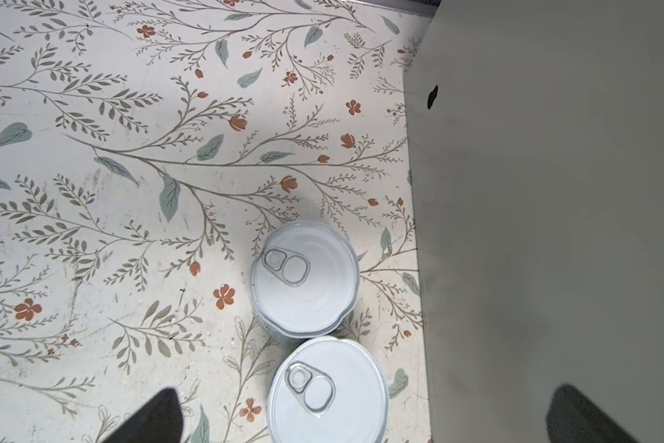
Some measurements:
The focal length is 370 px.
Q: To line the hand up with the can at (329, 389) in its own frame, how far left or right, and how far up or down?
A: left 2.0cm, then down 11.8cm
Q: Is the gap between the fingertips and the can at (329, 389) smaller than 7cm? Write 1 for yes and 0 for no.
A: 0
